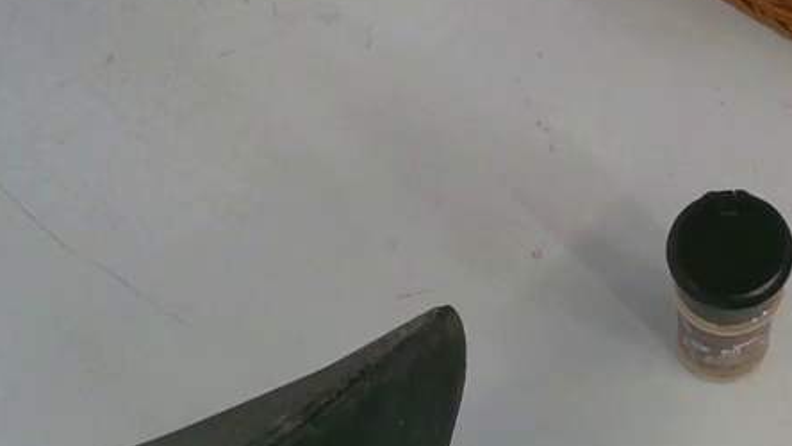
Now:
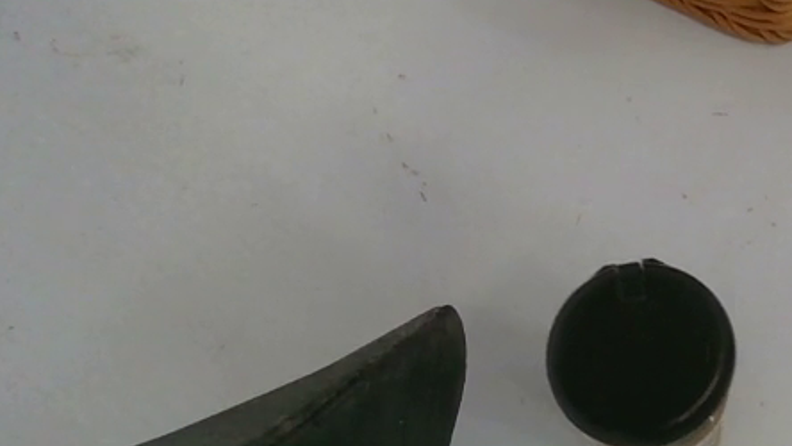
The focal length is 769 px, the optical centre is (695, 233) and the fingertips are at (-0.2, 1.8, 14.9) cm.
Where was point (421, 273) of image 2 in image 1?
[544, 206]
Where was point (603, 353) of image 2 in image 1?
[704, 244]
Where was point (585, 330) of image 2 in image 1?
[695, 229]
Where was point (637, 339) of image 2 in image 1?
[728, 239]
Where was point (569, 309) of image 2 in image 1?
[684, 214]
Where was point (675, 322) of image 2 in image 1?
[755, 230]
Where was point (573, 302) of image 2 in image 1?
[686, 210]
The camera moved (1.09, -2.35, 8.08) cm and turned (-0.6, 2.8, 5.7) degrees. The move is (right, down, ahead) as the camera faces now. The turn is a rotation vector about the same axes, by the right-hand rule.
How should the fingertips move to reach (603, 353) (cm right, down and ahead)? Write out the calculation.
In image 1: (704, 244)
Lens distortion: small
With the camera's turn undone = (704, 244) rotated by (0.6, -2.8, -5.7) degrees = (667, 237)
Disparity in y = 237 − 353 = -116 px
Pixels from centre = 237 − 233 = 4 px
Depth = (focal length × move down − pixels from centre × move ahead) / disparity = (769 × (-2.35) − 4 × 8.08) / (-116) = (-1807.15 − 32.32) / (-116) = -1839.47 / (-116) = 15.9 cm
Right of the camera = (x − centre x) × depth / focal length = (603 − 695) × 15.9 / 769 = -1.9 cm
Down from the camera = (y − centre y) × depth / focal length = (353 − 233) × 15.9 / 769 = 2.5 cm
From the fingertips = (right, down, depth) − fingertips = (-1.9, 2.5, 15.9) − (-0.2, 1.8, 14.9) = (-1.7, 0.7, 1.0) cm
Would the fingertips close on that exact spot? maybe
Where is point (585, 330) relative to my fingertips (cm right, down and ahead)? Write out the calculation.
In image 1: (695, 229)
Lens distortion: small
With the camera's turn undone = (695, 229) rotated by (0.6, -2.8, -5.7) degrees = (657, 223)
Disparity in y = 223 − 330 = -107 px
Pixels from centre = 223 − 233 = -10 px
Depth = (focal length × move down − pixels from centre × move ahead) / disparity = (769 × (-2.35) − (-10) × 8.08) / (-107) = (-1807.15 − (-80.8)) / (-107) = -1726.35 / (-107) = 16.1 cm
Right of the camera = (x − centre x) × depth / focal length = (585 − 695) × 16.1 / 769 = -2.3 cm
Down from the camera = (y − centre y) × depth / focal length = (330 − 233) × 16.1 / 769 = 2.0 cm
From the fingertips = (right, down, depth) − fingertips = (-2.3, 2.0, 16.1) − (-0.2, 1.8, 14.9) = (-2.1, 0.2, 1.2) cm
Would the fingertips close on that exact spot? maybe
